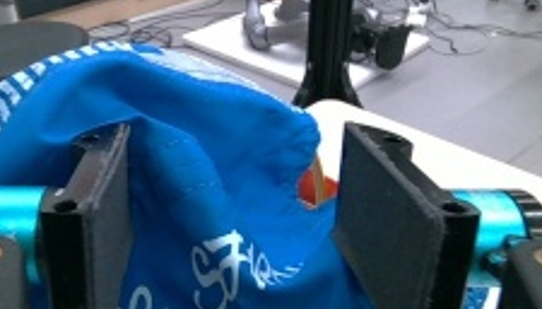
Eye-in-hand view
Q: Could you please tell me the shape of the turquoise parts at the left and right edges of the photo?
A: Roughly cylindrical
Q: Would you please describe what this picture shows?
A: A gripper with two dark jaws is positioned around a piece of printed fabric on a pale surface, with cables and equipment on the floor behind.
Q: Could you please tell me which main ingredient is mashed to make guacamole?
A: Ripe avocado
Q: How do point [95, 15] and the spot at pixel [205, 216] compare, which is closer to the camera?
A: spot at pixel [205, 216]
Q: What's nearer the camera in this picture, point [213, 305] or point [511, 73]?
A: point [213, 305]
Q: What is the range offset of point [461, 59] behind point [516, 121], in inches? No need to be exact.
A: 17
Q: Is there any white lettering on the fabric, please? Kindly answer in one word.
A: Yes
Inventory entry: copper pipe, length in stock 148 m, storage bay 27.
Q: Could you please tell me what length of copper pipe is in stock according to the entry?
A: The entry lists 148 m of copper pipe in stock.
